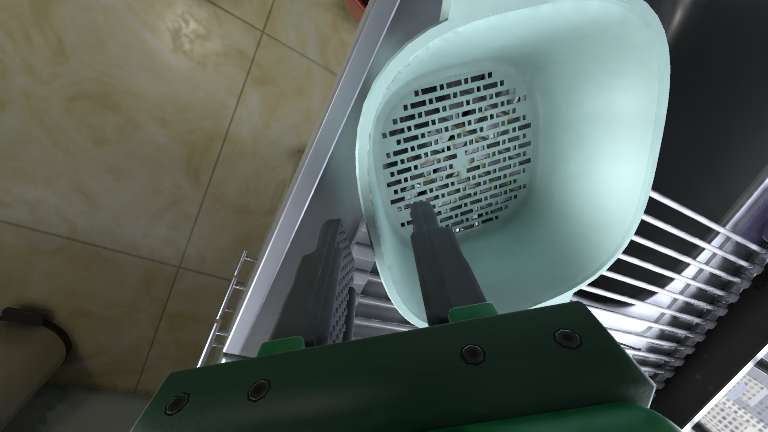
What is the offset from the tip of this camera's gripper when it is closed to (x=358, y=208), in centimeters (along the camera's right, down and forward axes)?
(-1.8, -1.5, 7.5)

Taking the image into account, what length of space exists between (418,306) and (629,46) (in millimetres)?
177

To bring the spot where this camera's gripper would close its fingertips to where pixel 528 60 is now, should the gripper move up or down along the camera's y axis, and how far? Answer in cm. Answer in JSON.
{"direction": "up", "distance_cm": 10.9}

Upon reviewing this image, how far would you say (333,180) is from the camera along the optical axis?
215mm

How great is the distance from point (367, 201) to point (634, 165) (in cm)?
16.6

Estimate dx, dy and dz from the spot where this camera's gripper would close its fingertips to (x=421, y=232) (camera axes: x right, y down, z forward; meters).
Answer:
(0.017, -0.003, -0.034)

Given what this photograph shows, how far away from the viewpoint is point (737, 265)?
38.1cm

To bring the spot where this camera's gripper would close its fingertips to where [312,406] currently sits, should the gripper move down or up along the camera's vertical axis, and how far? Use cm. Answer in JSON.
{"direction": "down", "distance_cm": 2.6}

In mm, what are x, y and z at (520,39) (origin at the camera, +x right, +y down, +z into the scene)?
(75, -97, 163)

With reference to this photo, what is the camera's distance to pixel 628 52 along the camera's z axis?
153 millimetres

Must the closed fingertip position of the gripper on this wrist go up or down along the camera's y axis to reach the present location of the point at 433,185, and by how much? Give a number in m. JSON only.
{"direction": "up", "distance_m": 0.032}

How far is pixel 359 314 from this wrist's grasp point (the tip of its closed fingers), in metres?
0.14

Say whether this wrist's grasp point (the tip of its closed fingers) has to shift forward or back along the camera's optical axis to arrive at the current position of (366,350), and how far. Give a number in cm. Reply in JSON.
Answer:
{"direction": "back", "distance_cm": 9.1}

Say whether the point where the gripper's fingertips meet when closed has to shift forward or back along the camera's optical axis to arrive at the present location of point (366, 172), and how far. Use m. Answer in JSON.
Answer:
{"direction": "back", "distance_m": 0.025}

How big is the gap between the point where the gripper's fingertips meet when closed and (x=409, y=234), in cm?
7.9

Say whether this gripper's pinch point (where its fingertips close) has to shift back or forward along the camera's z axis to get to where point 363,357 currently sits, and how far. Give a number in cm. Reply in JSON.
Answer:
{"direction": "back", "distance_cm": 9.2}

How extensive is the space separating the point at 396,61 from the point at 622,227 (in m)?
0.18

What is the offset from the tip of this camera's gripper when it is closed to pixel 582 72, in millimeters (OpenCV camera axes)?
(120, -95, 24)

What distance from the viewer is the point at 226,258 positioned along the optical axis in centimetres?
104.1

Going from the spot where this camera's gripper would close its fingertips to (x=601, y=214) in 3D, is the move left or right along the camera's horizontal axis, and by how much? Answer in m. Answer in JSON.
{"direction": "right", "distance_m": 0.149}
